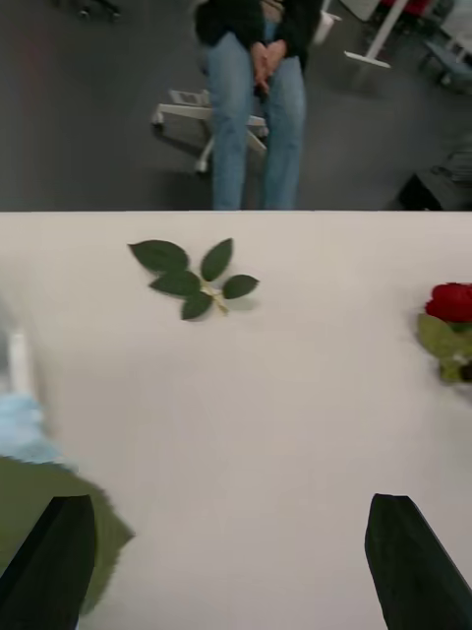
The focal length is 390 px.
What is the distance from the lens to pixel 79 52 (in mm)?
2344

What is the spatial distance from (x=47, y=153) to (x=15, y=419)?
5.901 feet

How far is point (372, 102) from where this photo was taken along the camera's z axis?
3331 mm

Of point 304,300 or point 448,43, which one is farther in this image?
point 448,43

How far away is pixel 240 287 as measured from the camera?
443 mm

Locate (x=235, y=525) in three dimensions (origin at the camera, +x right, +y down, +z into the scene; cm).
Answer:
(0.1, 17.6, 32.1)

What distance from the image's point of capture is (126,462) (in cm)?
32.2

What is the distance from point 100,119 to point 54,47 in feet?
2.410

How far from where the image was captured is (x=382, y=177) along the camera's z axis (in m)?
2.564

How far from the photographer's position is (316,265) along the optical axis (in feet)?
1.810

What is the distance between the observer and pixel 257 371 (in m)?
0.416

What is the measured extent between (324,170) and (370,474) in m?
2.282

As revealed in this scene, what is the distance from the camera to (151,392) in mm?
365

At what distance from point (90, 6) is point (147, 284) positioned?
333.9 centimetres

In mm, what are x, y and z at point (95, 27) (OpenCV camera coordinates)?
(-947, -1981, 2617)

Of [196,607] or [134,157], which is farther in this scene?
[134,157]

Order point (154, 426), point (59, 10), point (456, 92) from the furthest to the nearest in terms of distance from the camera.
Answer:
1. point (456, 92)
2. point (59, 10)
3. point (154, 426)

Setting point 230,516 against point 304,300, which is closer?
point 230,516

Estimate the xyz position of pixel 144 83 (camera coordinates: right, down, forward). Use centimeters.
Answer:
(-56.2, -145.3, 239.1)

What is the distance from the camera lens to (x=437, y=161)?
9.957ft

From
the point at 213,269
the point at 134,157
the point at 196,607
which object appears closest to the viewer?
the point at 196,607

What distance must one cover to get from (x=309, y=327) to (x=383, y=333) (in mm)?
113

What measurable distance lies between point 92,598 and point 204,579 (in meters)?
0.080
